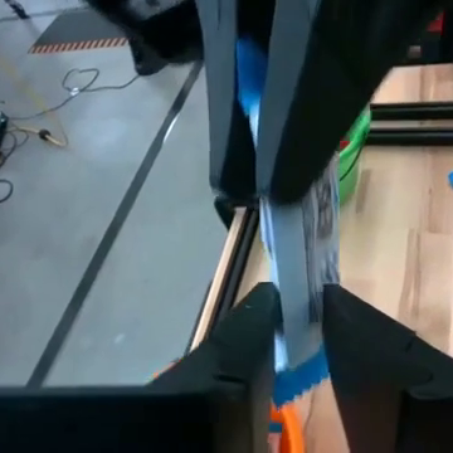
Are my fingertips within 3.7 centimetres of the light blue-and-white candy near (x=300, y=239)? Yes
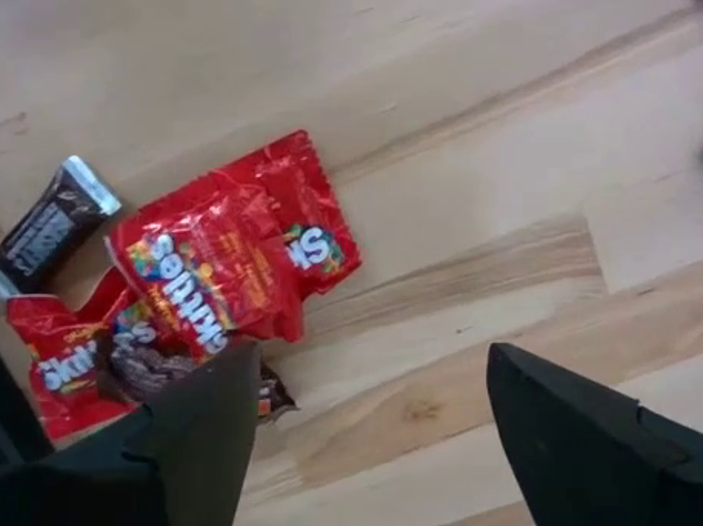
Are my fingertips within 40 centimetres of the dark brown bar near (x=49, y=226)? Yes
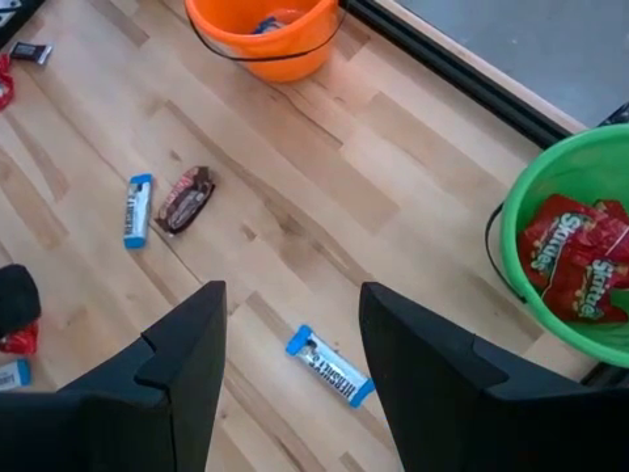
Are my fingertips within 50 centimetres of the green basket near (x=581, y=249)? Yes
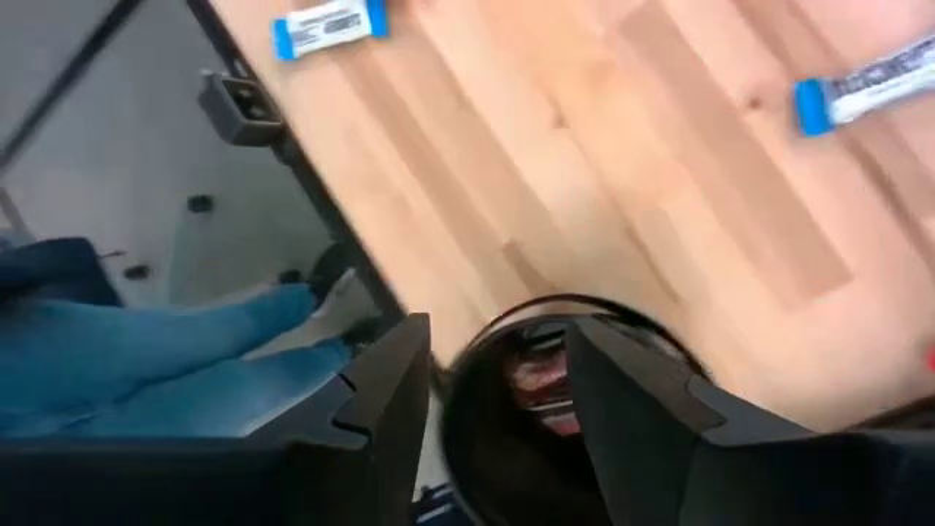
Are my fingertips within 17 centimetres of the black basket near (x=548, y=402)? No
